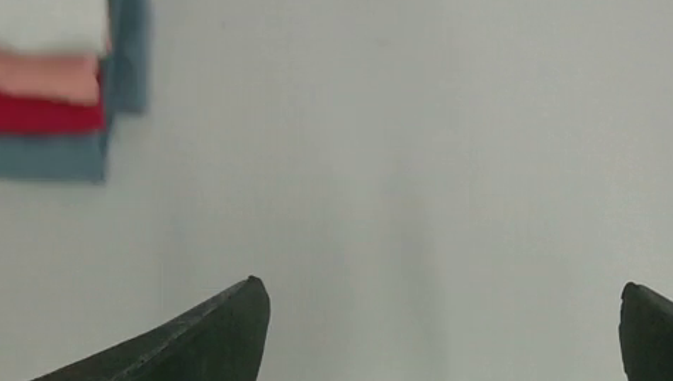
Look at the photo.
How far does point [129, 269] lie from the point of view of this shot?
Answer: 346 mm
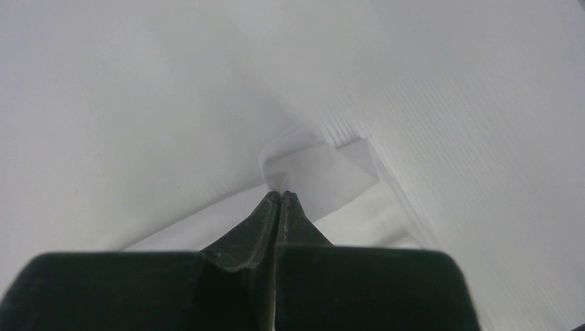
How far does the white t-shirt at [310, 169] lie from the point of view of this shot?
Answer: 237 mm
